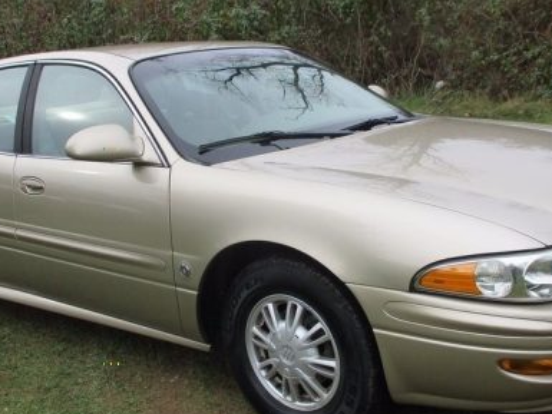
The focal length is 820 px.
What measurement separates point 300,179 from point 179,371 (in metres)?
1.32

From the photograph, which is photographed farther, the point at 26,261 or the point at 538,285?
the point at 26,261

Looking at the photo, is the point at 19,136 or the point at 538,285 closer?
the point at 538,285

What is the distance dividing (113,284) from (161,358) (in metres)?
0.58

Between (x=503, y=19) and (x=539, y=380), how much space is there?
852 centimetres

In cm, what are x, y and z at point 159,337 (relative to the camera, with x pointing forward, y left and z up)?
(363, 52, -58)

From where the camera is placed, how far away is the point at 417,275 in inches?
106

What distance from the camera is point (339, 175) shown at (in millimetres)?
3109

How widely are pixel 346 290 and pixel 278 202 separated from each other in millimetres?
419

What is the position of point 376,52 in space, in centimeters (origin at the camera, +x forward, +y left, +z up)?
(1119, -138, 212)

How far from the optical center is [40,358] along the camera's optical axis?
4177 millimetres

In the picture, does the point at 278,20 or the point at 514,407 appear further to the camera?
the point at 278,20

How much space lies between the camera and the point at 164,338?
3.61 metres

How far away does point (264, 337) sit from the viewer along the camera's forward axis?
3.19 meters

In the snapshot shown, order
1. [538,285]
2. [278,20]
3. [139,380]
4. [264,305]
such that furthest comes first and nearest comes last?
[278,20] → [139,380] → [264,305] → [538,285]

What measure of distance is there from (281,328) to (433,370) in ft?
2.11

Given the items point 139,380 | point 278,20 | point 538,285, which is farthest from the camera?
point 278,20

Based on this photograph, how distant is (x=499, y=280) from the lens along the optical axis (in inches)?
102

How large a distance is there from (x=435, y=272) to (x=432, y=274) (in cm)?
1

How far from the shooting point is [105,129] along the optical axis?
3.45 m

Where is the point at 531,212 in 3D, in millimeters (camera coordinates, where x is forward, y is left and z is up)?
(2747, -858, -19)

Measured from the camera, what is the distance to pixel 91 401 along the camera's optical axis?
367cm

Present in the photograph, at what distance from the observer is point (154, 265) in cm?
344
